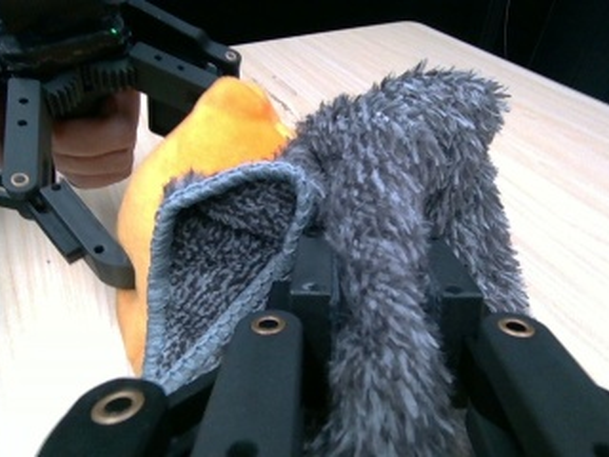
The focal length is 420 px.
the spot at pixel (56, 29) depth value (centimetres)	17.6
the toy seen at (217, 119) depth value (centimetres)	16.4
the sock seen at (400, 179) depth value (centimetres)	8.4
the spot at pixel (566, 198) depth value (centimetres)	32.2
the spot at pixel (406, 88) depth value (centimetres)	9.7
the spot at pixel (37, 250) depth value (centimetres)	27.4
